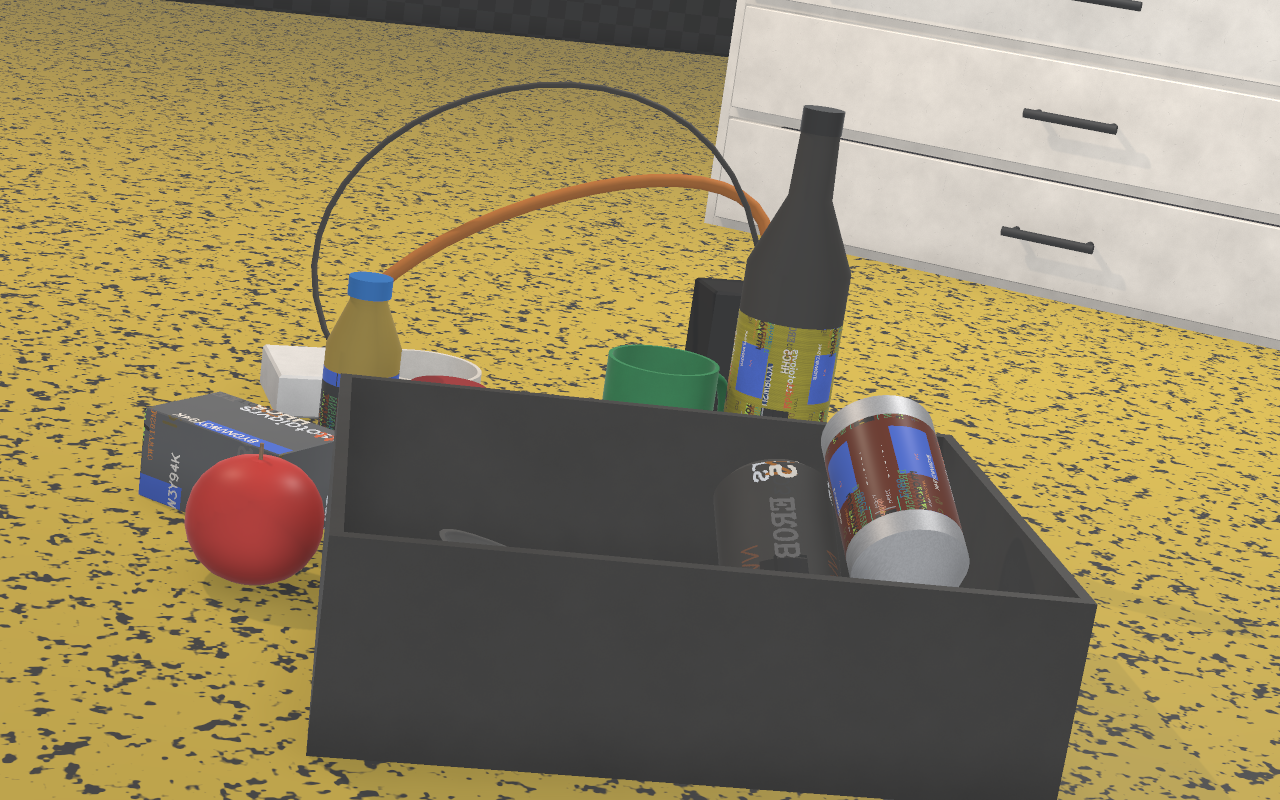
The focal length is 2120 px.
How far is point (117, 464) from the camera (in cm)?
147.8
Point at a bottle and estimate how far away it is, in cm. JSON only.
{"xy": [795, 290], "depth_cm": 149.4}
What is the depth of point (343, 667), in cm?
107.2
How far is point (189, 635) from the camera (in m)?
1.210
